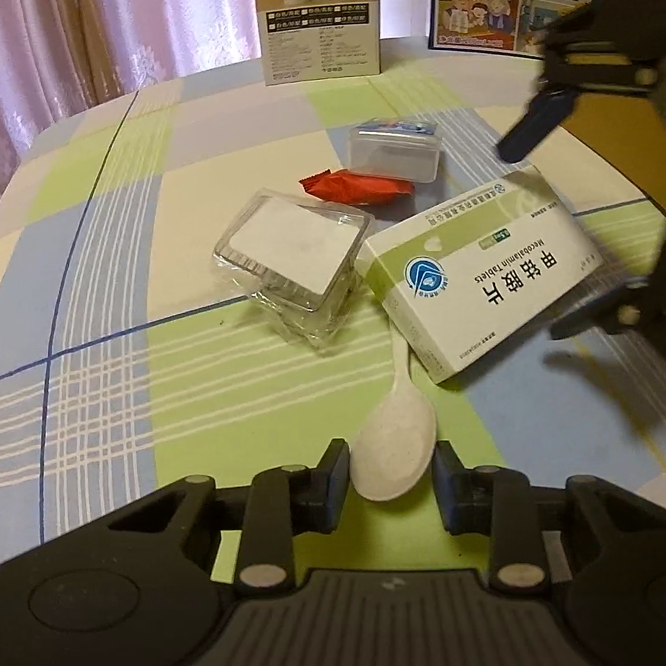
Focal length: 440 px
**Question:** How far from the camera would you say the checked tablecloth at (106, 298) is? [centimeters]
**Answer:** 23.0

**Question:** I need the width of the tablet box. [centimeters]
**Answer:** 7.0

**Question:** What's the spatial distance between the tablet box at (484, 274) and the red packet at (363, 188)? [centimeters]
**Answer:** 10.1

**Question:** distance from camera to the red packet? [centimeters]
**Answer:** 25.1

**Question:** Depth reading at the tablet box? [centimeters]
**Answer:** 19.6

